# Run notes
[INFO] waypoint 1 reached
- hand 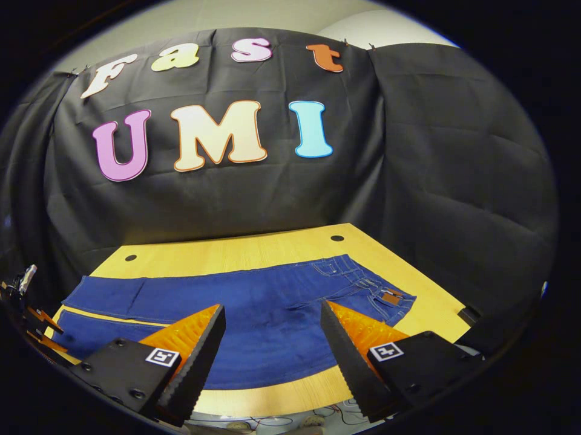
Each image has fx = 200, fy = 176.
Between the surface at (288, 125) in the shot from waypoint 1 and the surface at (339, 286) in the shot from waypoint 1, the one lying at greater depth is the surface at (288, 125) in the shot from waypoint 1.
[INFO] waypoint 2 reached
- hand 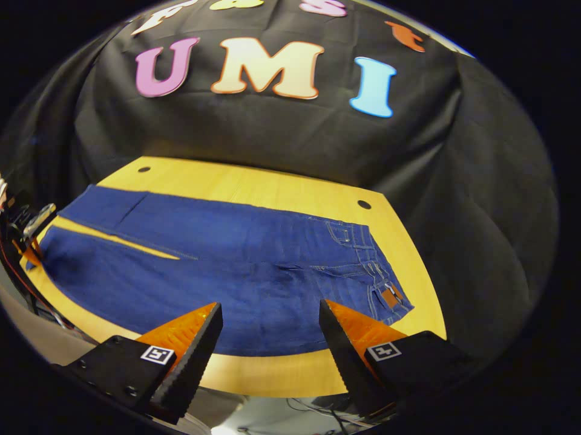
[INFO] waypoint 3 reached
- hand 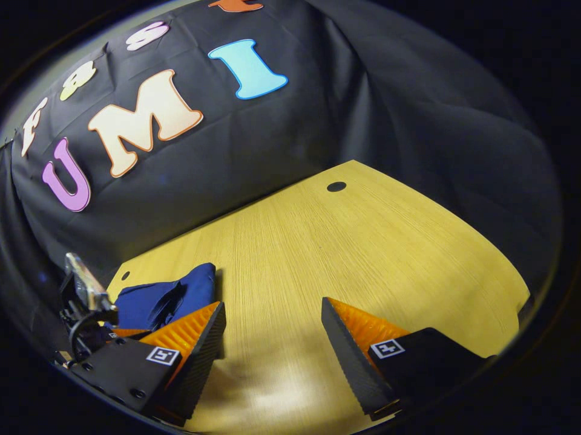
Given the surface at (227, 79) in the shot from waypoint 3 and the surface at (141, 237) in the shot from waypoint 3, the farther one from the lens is the surface at (141, 237) in the shot from waypoint 3.
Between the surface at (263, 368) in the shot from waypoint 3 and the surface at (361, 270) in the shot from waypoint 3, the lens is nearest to the surface at (263, 368) in the shot from waypoint 3.
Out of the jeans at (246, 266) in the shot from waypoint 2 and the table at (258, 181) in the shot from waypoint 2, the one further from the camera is the table.
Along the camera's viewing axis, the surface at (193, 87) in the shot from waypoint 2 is 52.7 cm out.
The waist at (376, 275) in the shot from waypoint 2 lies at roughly 33.0 cm from the camera.
